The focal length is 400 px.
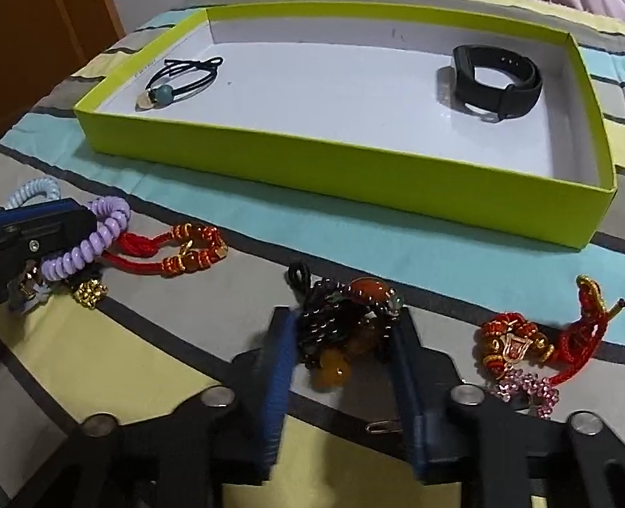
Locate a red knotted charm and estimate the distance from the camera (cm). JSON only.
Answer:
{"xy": [538, 340], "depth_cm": 11.6}

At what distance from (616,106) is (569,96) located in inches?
1.82

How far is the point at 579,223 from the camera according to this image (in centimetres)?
12.6

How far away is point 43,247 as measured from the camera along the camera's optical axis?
0.489 ft

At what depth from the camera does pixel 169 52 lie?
0.26 meters

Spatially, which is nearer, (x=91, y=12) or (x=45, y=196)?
(x=45, y=196)

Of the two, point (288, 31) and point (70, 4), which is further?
point (70, 4)

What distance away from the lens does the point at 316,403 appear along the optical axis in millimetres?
123

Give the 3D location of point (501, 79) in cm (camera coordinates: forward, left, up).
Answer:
(20.9, -11.6, 10.6)

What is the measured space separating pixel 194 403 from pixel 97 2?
42.49 inches

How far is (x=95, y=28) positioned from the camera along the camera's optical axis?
0.81 m

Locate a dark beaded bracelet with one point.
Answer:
(341,323)

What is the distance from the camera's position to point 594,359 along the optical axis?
11.2cm

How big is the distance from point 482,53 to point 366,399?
0.21 meters

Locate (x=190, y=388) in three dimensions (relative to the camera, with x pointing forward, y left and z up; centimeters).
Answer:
(13.1, 4.3, -4.8)

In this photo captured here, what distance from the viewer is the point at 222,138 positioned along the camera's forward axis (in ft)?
0.54

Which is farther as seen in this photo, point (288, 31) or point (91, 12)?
point (91, 12)

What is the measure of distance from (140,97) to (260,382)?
233mm

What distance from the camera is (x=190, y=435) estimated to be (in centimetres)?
7.0
